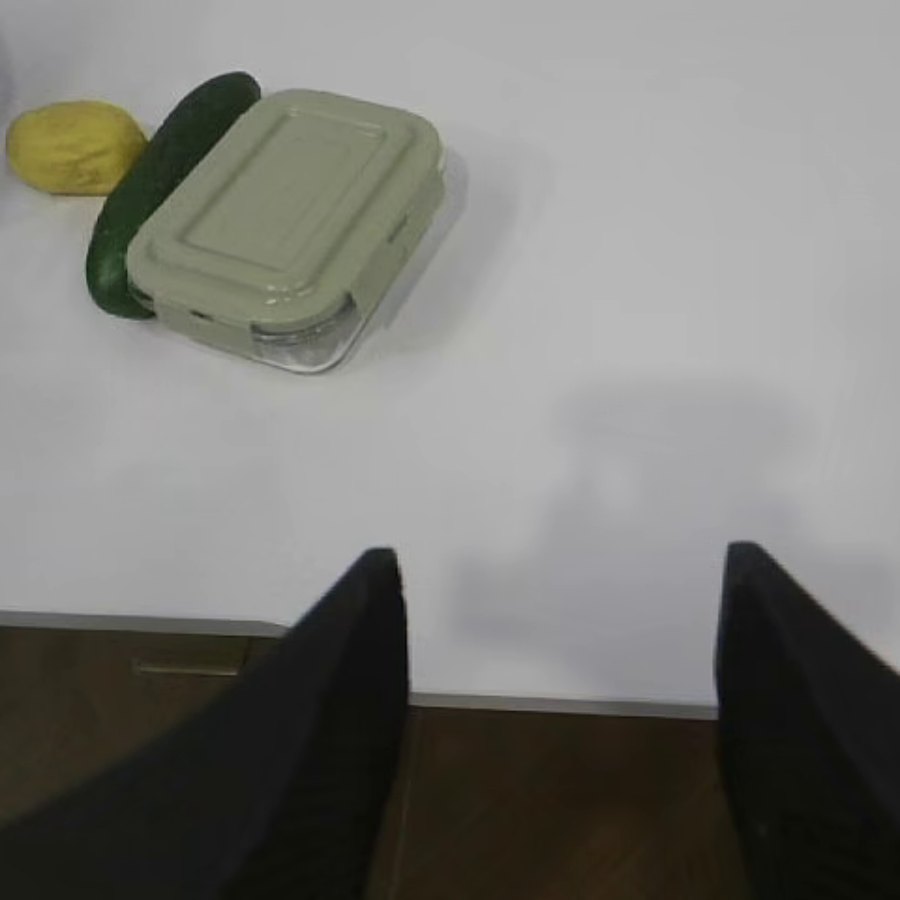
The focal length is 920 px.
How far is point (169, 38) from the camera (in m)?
0.569
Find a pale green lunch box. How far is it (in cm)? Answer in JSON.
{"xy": [267, 261], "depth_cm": 37.1}
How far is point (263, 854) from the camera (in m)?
0.069
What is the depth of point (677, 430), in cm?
40.1
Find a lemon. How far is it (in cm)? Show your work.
Pixel: (66, 149)
Opposite edges: (75, 102), (75, 194)
Span in the image = 194 − 102 = 92 px
Physical span ≈ 4.6 cm
Distance = focal length × physical span / span in the image = 920 × 4.6 / 92 = 46.0 cm
